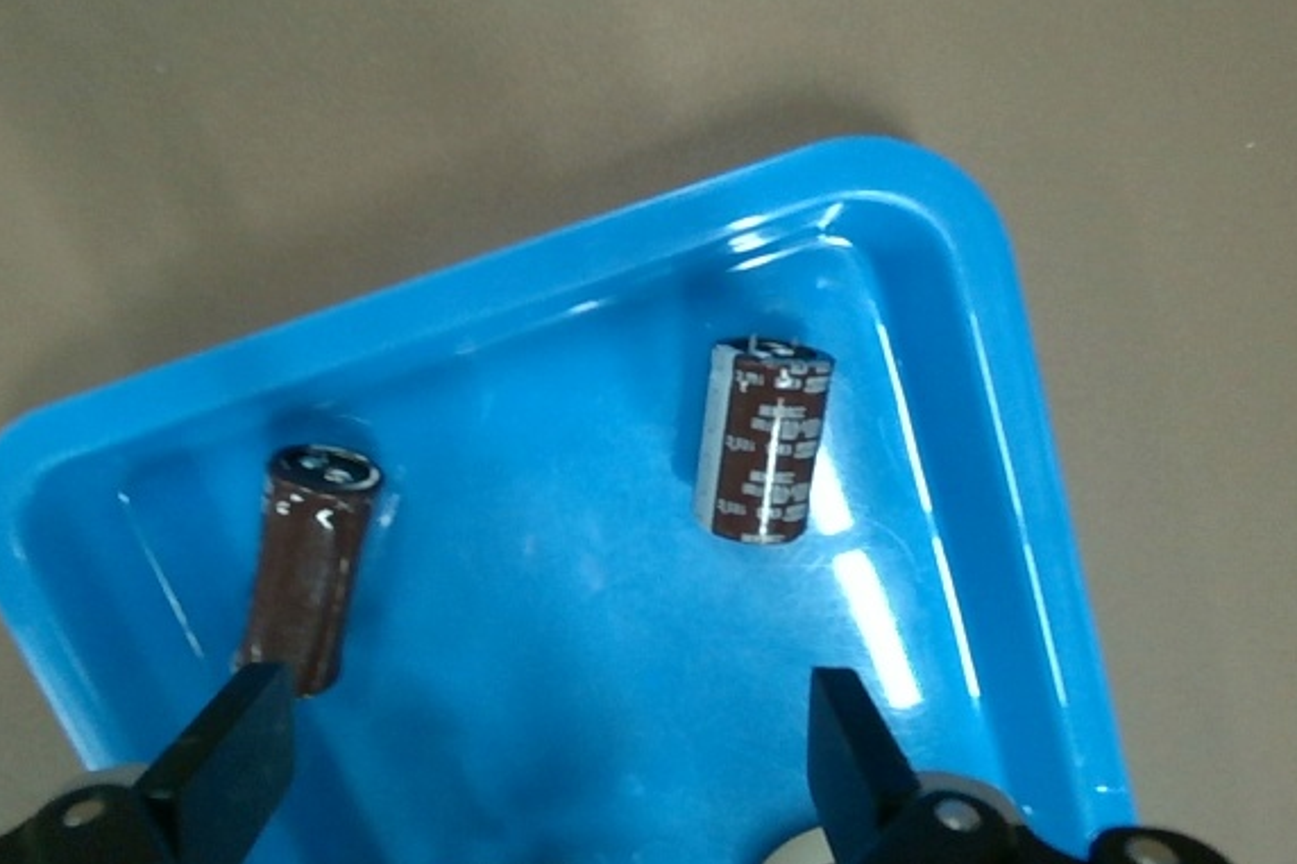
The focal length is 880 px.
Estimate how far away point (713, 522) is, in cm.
21.8
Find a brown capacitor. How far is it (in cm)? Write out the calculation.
Location: (318, 486)
Opposite edges: (259, 558), (352, 578)
Size in the image = sqrt((352 - 259)^2 + (578 - 558)^2) = 95 px
True size ≈ 2.4 cm
Depth = focal length * true size / size in the image = 880 * 2.4 / 95 = 22.2 cm
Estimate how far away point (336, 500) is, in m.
0.217
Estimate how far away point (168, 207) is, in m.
0.227
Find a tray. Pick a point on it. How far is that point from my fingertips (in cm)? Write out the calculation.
Where the fingertips would meet: at (550, 713), depth ≈ 16.4 cm
Tray: at (565, 701), depth ≈ 25.8 cm
Forward = object depth - fingertip depth = 25.8 - 16.4 = 9.4 cm
Right of the fingertips ≈ -0.1 cm
Down from the fingertips ≈ 3.2 cm
Straight-line distance = sqrt(forward^2 + right^2 + down^2) = sqrt(9.4^2 + (-0.1)^2 + 3.2^2) = 9.9 cm
